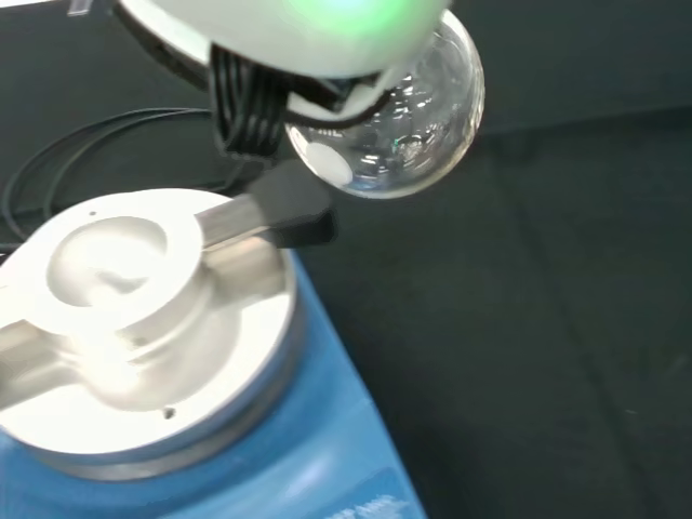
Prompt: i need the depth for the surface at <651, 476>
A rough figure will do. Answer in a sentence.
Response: Looking through the camera, the surface at <651, 476> is about 318mm away.

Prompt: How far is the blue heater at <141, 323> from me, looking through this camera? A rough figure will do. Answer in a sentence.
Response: The blue heater at <141, 323> appears at a camera distance of 253mm.

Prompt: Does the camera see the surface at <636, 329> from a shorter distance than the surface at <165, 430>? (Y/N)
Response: N

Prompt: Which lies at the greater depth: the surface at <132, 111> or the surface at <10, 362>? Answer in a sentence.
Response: Comparing the surface at <10, 362> and the surface at <132, 111>, the more distant object is the surface at <132, 111>.

